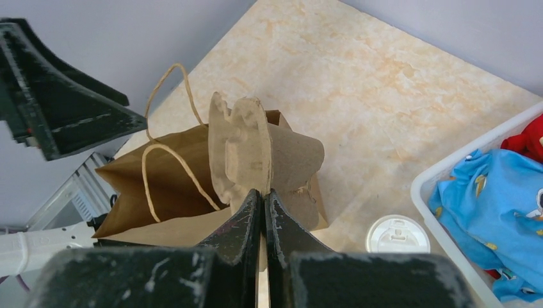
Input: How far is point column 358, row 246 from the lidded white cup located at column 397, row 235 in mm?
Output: 131
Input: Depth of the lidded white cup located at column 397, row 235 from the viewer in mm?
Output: 412
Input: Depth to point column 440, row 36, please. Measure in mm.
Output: 582
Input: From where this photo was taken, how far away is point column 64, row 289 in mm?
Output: 30
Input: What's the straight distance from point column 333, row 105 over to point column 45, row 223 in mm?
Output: 819
